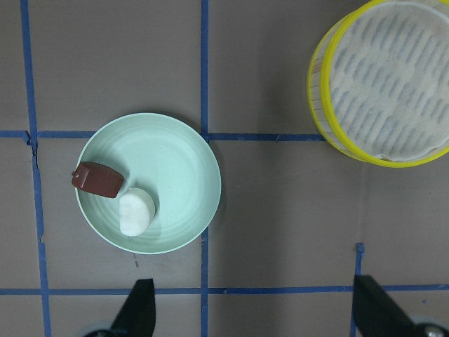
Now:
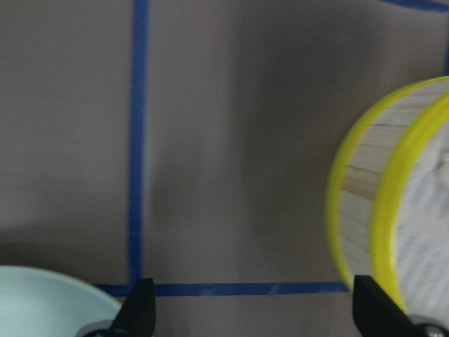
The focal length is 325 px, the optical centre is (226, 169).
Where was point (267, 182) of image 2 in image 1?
[270, 75]
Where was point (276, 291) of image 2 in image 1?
[280, 139]
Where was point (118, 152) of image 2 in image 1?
[193, 62]
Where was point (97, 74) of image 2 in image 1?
[182, 25]
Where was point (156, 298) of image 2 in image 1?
[215, 141]
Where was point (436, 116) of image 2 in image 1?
[347, 21]
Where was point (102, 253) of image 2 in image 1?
[187, 115]
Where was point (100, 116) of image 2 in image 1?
[184, 45]
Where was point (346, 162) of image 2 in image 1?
[314, 58]
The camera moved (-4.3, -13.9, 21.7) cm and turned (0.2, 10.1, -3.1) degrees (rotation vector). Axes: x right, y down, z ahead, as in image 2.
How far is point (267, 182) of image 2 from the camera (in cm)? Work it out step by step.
Same point in image 1: (270, 75)
Lens distortion: small
With the camera's turn undone = (270, 75) rotated by (-0.2, -10.1, 3.1) degrees = (217, 78)
Shift in y = 78 − 182 = -104 px
Pixels from centre = 78 − 169 = -91 px
Depth = (focal length × move down − pixels from centre × move ahead) ÷ shift = (325 × (-13.9) − (-91) × 21.7) ÷ (-104) = (-4517.5 − (-1974.7)) ÷ (-104) = -2542.8 ÷ (-104) = 24.5 cm
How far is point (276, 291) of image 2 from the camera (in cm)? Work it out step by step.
Same point in image 1: (280, 139)
Lens distortion: small
With the camera's turn undone = (280, 139) rotated by (-0.2, -10.1, 3.1) degrees = (224, 142)
Shift in y = 142 − 291 = -149 px
Pixels from centre = 142 − 169 = -27 px
Depth = (focal length × move down − pixels from centre × move ahead) ÷ shift = (325 × (-13.9) − (-27) × 21.7) ÷ (-149) = (-4517.5 − (-585.9)) ÷ (-149) = -3931.6 ÷ (-149) = 26.4 cm
